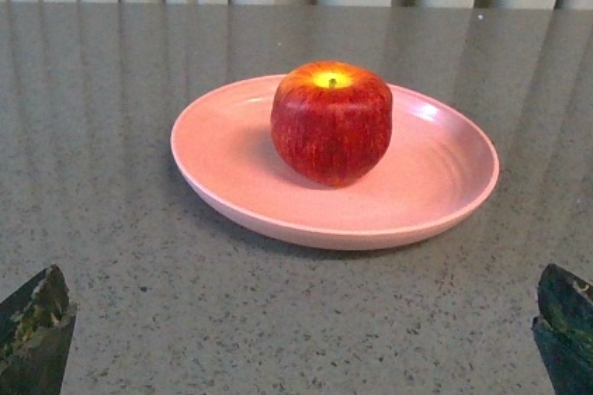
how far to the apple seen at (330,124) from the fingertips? 8in
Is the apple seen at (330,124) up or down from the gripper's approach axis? Down
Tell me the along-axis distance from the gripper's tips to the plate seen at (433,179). 8in
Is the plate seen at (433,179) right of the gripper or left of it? Right
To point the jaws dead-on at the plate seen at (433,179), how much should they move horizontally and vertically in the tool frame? Right: 4in, down: 5in
